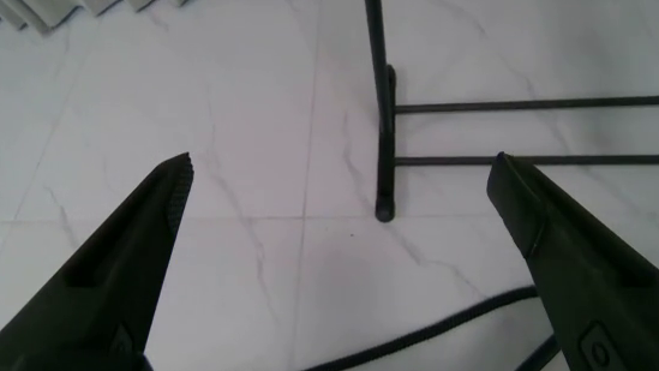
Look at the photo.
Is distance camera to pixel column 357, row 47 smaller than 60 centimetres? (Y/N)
N.

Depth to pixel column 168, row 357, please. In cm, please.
77.2 centimetres.

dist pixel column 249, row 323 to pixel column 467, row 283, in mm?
435 millimetres.

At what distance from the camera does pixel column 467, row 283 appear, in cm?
75.6 centimetres.

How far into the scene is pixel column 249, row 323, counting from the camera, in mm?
782 millimetres.

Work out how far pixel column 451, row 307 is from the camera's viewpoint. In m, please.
0.742 metres.

